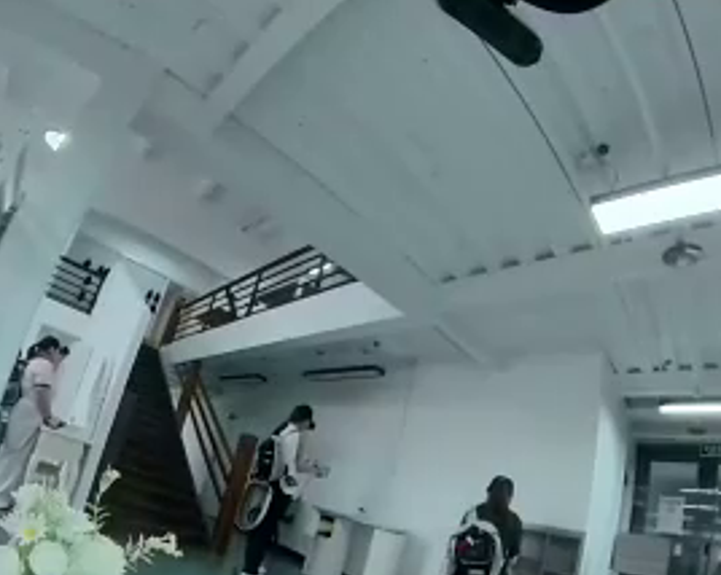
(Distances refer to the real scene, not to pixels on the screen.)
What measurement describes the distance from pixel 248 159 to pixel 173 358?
157.10 inches

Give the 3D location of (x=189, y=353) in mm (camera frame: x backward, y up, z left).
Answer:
(-5045, -833, 2267)

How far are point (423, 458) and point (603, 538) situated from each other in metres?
1.79

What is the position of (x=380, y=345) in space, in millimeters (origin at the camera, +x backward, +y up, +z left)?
(-4184, -585, -214)

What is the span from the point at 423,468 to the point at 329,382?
1.62 meters

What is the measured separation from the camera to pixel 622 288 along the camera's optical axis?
8.933 ft

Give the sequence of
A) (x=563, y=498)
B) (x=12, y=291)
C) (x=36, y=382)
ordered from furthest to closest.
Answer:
(x=563, y=498), (x=36, y=382), (x=12, y=291)

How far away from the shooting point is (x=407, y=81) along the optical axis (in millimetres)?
1828

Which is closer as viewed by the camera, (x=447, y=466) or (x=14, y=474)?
(x=14, y=474)

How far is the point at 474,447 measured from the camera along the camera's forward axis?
343.2 centimetres

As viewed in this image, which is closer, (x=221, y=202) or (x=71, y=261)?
(x=221, y=202)

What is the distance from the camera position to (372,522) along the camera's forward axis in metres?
3.44

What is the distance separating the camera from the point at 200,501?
146.76 inches

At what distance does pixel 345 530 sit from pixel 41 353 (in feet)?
10.72

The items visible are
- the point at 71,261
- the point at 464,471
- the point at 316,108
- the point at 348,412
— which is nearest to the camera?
the point at 316,108

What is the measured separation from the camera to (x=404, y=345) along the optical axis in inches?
160.20

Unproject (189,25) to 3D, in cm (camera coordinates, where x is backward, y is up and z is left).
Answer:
(-167.0, 123.7, 70.8)

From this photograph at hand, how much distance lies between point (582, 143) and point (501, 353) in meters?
2.34

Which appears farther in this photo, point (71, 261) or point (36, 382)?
point (71, 261)

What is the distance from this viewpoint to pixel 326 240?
8.086 feet

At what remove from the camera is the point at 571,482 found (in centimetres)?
287.6

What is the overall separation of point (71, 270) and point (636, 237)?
6476 millimetres

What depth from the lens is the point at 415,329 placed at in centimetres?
367.0
